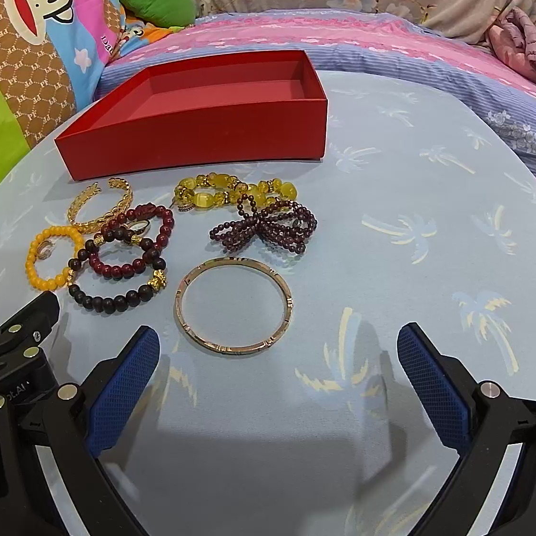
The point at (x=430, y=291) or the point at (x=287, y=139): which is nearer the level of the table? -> The point at (x=430, y=291) is lower.
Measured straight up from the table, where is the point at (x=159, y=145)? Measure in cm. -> Its height is 2.5 centimetres.
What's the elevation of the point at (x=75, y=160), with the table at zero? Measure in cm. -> Its height is 2.6 centimetres.
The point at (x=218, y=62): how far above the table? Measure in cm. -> It's 3.6 centimetres up.
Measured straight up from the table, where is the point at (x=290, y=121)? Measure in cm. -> Its height is 3.6 centimetres.
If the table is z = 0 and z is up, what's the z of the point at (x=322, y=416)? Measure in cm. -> Its height is 0.0 centimetres.
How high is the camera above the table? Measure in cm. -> The camera is at 12.8 centimetres.
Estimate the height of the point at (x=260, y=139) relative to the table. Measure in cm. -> It's 2.2 centimetres up.
